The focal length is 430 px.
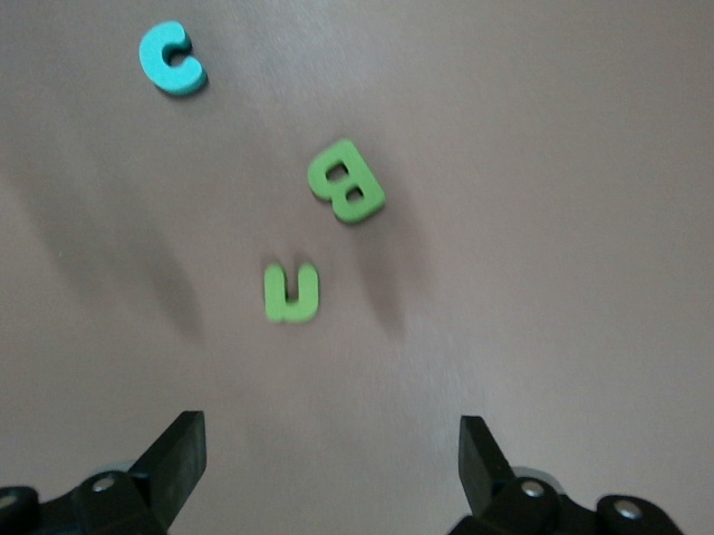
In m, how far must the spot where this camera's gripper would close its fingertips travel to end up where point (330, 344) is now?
0.049

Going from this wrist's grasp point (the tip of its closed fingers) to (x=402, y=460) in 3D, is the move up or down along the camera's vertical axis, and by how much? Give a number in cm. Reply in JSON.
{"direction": "down", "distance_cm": 3.3}

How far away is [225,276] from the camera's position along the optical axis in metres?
0.195

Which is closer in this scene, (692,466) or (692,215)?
(692,215)

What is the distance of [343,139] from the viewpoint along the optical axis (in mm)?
187

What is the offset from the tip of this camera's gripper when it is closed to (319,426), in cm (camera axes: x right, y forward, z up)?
(-1.0, 4.7, -1.3)

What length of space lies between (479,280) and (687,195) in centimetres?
10.5

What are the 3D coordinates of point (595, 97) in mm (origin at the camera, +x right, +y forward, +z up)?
(104, 190, 77)

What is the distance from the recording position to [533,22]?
0.599 ft

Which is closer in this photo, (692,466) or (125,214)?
(125,214)

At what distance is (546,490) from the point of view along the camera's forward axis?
103mm

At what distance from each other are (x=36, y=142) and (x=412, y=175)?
16.0 cm

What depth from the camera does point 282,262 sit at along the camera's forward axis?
196 mm

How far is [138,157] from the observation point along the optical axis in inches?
7.22

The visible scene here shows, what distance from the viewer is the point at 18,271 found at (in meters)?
0.189

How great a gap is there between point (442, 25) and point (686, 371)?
0.676ft

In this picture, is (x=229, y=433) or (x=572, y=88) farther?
(x=229, y=433)

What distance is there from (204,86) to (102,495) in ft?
0.501

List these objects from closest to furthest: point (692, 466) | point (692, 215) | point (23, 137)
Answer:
point (23, 137), point (692, 215), point (692, 466)

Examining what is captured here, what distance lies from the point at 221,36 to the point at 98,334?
0.467ft

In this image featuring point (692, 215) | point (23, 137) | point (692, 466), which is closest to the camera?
point (23, 137)

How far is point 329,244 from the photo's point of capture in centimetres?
19.5

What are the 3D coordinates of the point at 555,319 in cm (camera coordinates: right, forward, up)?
(9.4, 20.8, -2.3)

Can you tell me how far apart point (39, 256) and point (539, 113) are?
0.752 feet

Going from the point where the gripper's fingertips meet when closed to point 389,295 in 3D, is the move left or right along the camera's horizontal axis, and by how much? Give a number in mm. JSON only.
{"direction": "right", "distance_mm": 24}

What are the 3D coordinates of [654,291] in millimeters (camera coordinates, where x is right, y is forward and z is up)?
(143, 208, -9)

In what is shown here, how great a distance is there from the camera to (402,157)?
190mm
